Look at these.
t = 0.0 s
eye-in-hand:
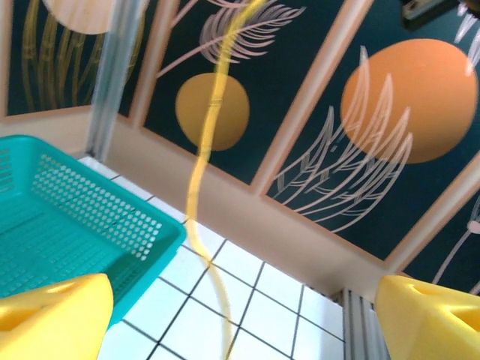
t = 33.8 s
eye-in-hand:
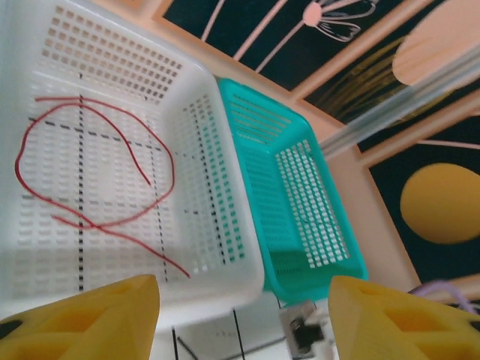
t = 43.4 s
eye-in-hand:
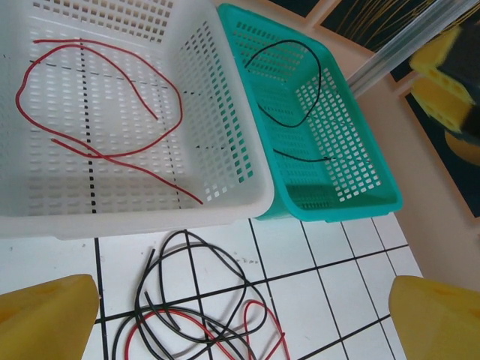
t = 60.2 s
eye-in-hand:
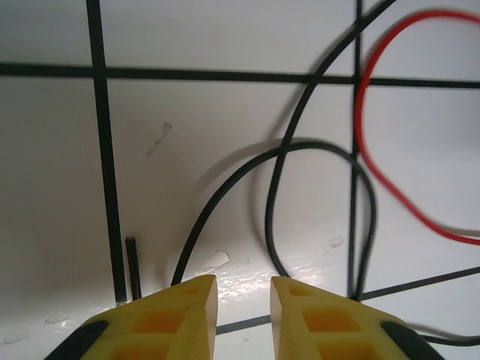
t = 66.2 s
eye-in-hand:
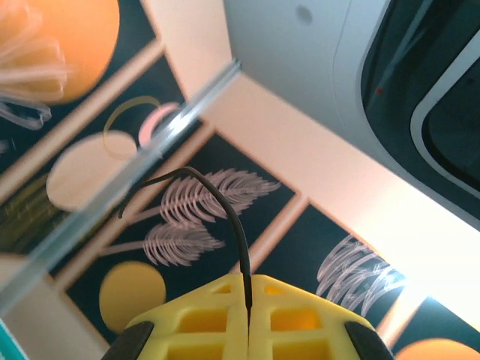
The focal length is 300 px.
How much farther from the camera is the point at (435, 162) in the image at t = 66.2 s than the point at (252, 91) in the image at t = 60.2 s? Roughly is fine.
76 inches.

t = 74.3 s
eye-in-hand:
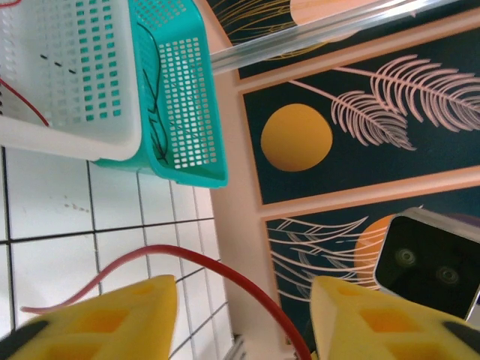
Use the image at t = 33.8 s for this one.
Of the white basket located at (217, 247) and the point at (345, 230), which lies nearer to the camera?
The white basket located at (217, 247).

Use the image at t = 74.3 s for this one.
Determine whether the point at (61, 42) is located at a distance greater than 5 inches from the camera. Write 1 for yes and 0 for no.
1

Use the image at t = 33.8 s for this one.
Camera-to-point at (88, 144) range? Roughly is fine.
Around 15 inches.

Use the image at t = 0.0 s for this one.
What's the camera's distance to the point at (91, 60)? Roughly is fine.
Around 25 inches.

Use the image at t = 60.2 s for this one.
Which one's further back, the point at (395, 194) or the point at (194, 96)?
The point at (395, 194).

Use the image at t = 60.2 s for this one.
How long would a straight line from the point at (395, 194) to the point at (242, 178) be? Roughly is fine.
Around 3 inches.

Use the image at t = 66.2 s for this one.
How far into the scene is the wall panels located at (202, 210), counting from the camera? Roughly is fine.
Around 33 inches.

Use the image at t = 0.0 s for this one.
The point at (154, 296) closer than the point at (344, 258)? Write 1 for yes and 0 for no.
1

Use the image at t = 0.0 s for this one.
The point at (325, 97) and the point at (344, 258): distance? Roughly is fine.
Around 15 inches.

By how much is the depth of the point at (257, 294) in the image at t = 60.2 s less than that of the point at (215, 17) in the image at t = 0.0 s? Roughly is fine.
19 inches.

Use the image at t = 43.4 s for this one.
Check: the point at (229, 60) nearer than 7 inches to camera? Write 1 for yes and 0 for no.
0

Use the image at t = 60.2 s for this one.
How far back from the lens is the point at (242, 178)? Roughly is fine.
Around 4 inches.

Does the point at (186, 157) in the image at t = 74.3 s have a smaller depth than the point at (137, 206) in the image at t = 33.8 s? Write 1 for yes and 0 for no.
0

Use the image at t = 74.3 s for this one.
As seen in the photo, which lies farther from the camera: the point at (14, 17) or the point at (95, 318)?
The point at (14, 17).

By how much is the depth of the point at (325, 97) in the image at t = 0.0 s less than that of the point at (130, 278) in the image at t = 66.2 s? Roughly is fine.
8 inches.

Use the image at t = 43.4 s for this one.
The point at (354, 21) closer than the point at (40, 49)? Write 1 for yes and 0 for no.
0

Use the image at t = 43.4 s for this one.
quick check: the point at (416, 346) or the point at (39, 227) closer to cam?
The point at (416, 346).

